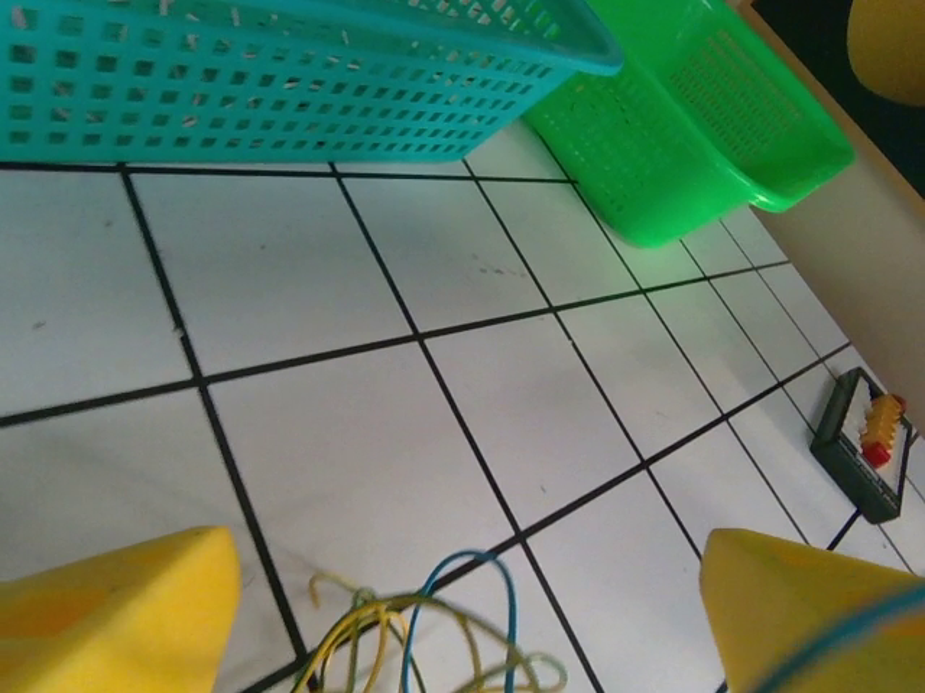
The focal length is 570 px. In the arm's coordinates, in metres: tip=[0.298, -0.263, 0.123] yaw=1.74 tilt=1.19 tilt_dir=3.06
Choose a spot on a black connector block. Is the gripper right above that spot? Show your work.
Black connector block: pixel (840, 456)
Spot straight below the gripper: (269, 661)
Error right in the image ~ 0.362 m
Error up in the image ~ 0.154 m
Image right, in the arm's axes = (cos(yaw), sin(yaw)) = (cos(1.74), sin(1.74)) = (-0.168, 0.986)
Image up, in the arm's axes = (-sin(yaw), cos(yaw)) = (-0.986, -0.168)
Move = error right * image right + error up * image up = 0.362 * (-0.168, 0.986) + 0.154 * (-0.986, -0.168) = (-0.213, 0.331) m
New position = tip + move = (0.298, -0.263) + (-0.213, 0.331) = (0.085, 0.068) m
Length of the move = sqrt((-0.213)**2 + 0.331**2) = 0.394 m
Lined up (within 0.02 m)? 0.394 >= 0.02, so no
